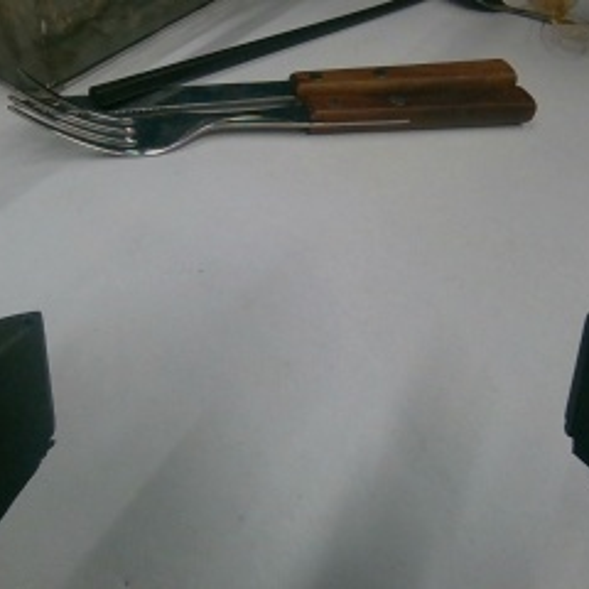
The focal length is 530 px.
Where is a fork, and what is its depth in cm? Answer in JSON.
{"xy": [116, 133], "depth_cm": 19.3}
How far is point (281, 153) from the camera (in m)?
0.202
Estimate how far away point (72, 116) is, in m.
0.190
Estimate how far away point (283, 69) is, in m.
0.238
